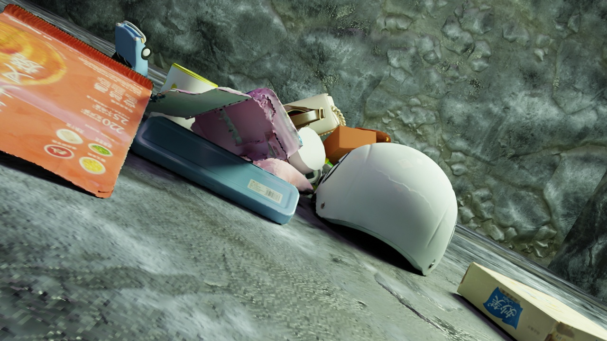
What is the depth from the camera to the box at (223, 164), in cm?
54.5
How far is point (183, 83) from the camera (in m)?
0.702
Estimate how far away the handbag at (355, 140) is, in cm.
91.4
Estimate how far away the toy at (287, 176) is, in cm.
67.4
